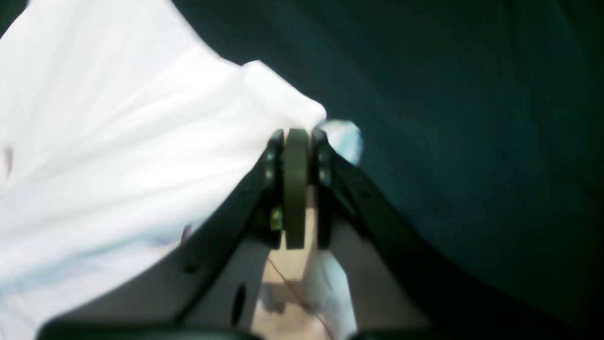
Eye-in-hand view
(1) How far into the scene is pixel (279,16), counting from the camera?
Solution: Around 20.8 centimeters.
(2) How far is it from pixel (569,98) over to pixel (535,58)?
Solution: Around 3.6 centimeters.
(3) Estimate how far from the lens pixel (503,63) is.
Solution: Around 19.1 centimeters.
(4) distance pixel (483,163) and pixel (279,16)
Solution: Around 18.3 centimeters.
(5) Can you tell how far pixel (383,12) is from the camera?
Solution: Around 20.1 centimeters.
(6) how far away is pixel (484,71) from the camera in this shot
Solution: Around 19.3 centimeters.
